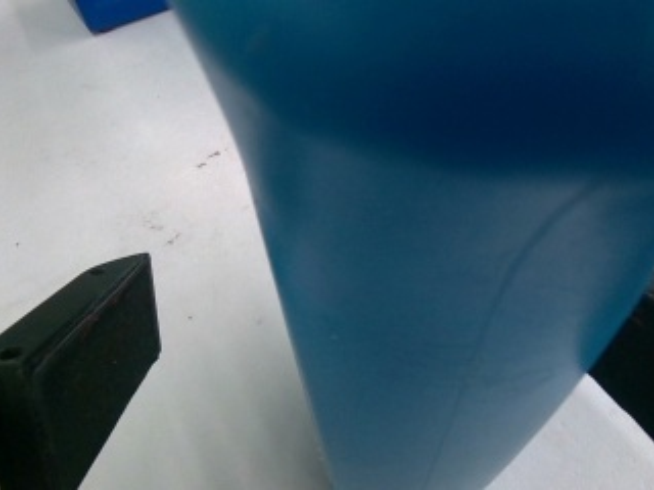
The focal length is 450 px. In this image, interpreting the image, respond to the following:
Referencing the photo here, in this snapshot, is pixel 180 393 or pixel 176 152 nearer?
pixel 180 393

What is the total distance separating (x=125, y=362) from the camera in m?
0.080

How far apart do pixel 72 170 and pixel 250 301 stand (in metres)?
0.142

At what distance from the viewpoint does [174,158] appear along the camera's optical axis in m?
0.249

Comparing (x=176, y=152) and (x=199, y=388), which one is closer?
(x=199, y=388)

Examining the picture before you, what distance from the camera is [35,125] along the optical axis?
27.7 cm

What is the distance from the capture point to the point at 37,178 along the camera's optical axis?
246 mm

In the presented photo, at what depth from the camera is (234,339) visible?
181 millimetres

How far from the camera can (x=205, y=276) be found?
7.90 inches

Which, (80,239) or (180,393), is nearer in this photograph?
(180,393)

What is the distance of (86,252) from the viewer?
21.3 centimetres

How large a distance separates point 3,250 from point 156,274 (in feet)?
0.277

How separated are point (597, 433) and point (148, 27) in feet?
1.251

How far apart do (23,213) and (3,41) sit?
0.679 ft

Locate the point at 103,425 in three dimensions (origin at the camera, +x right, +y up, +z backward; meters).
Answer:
(-0.037, -0.030, -0.073)

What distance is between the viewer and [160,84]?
295 mm

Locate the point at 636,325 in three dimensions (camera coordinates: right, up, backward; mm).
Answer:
(52, -14, -75)

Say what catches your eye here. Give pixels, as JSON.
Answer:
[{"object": "bottle", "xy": [460, 307]}]
